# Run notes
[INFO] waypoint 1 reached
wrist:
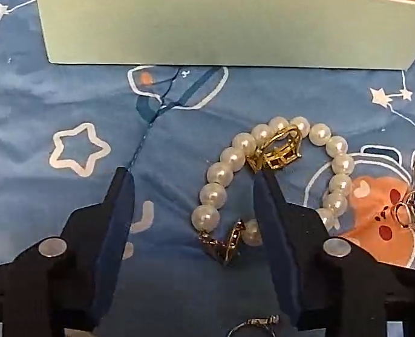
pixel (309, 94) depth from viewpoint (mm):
170
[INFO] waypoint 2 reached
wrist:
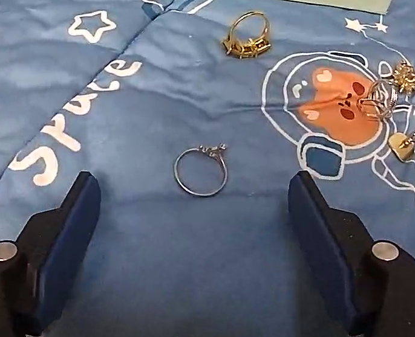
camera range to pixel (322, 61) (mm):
172
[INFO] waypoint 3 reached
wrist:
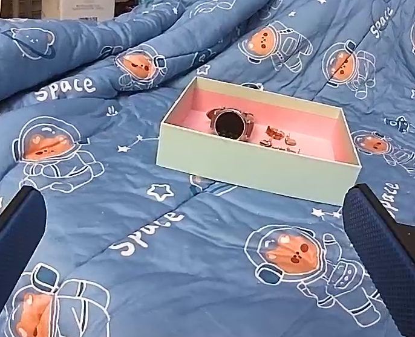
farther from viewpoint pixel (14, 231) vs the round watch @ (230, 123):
round watch @ (230, 123)
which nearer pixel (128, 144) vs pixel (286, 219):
pixel (286, 219)
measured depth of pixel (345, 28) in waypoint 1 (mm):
154
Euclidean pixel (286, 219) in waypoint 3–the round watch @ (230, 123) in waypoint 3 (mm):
144
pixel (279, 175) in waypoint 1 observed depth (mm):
148
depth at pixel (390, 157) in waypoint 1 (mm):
160
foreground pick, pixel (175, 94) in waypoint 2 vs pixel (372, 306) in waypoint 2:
pixel (372, 306) in waypoint 2
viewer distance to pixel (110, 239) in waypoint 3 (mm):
269
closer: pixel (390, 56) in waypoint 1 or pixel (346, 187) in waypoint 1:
pixel (346, 187) in waypoint 1
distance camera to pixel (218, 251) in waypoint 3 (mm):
286
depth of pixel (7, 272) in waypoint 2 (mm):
70
